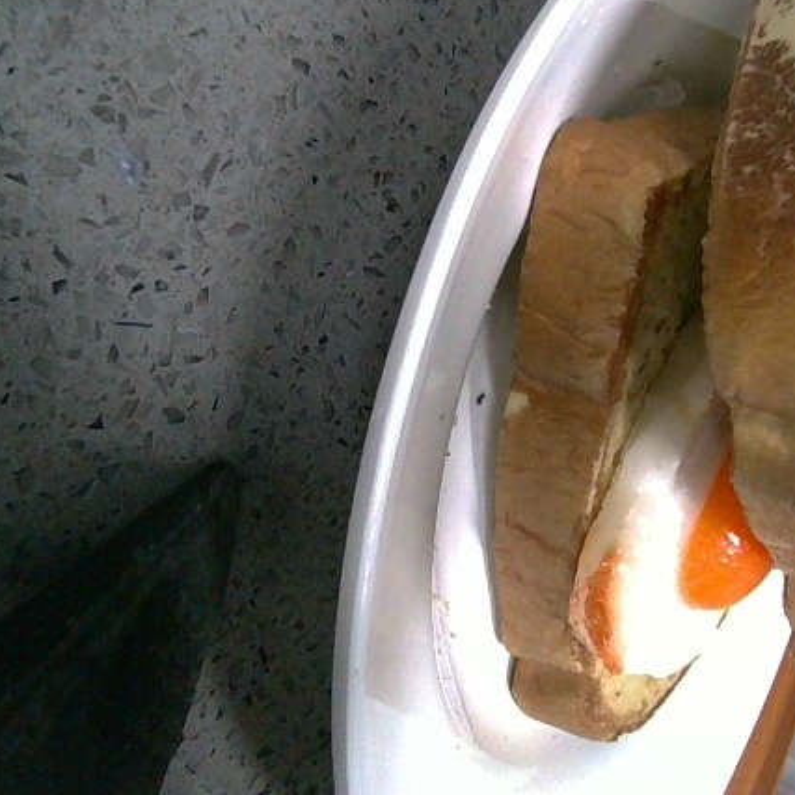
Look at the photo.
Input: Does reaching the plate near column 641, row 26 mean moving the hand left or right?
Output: right
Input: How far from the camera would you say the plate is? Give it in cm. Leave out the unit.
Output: 10.9
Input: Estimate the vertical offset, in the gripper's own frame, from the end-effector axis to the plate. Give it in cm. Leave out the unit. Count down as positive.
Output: -5.5
